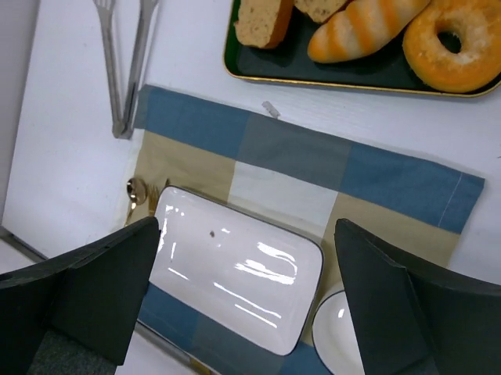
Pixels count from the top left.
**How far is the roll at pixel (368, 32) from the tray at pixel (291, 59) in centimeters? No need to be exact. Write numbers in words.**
eleven centimetres

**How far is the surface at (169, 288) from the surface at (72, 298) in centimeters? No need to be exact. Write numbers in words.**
thirty-nine centimetres

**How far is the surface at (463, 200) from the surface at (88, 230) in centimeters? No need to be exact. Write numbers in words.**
fifty-seven centimetres

